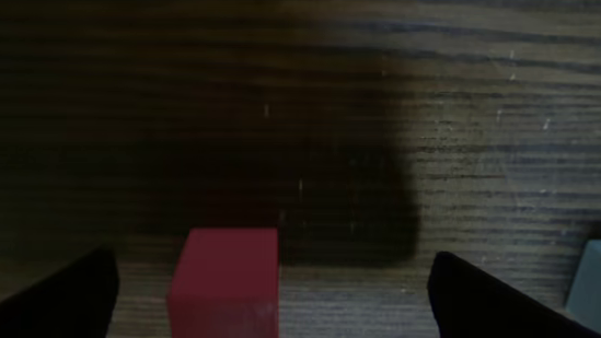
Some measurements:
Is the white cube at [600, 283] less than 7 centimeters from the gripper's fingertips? No.
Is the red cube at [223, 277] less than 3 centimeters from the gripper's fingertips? Yes.
